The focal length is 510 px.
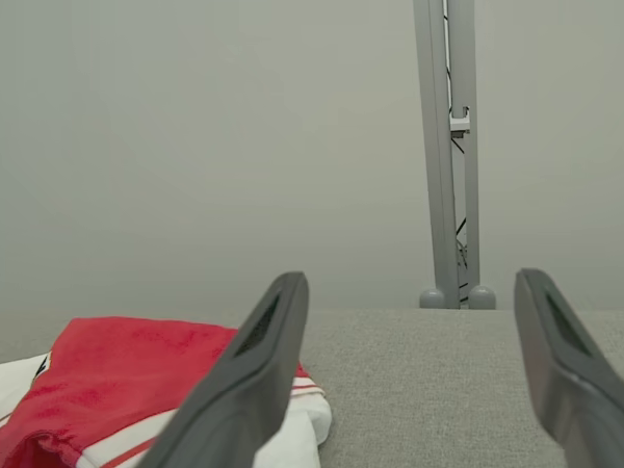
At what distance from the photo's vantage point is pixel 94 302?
3.097ft

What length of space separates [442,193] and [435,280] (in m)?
0.13

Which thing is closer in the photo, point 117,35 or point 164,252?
point 117,35

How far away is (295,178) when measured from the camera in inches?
29.32

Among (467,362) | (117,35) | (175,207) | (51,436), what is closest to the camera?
(51,436)

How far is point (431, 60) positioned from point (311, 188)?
24.0 cm

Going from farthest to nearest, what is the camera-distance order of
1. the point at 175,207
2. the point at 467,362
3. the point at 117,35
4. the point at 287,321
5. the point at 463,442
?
1. the point at 175,207
2. the point at 117,35
3. the point at 467,362
4. the point at 463,442
5. the point at 287,321

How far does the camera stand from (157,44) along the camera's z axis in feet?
2.41

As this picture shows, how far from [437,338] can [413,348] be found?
1.05 inches

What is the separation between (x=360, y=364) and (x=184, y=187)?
50.8 cm

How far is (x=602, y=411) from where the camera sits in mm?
66

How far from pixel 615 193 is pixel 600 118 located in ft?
0.34

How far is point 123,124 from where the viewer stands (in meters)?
0.80

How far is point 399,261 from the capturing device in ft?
2.44

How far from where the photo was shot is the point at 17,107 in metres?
0.84

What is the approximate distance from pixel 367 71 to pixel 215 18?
208mm

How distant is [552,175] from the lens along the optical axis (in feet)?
2.08

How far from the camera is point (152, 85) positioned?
760 millimetres

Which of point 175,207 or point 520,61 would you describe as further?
point 175,207

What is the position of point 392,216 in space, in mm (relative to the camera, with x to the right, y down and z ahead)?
(114, -25, 721)

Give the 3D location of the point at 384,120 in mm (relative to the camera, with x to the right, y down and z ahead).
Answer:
(95, -151, 675)

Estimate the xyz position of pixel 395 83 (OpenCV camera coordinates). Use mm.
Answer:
(107, -194, 653)
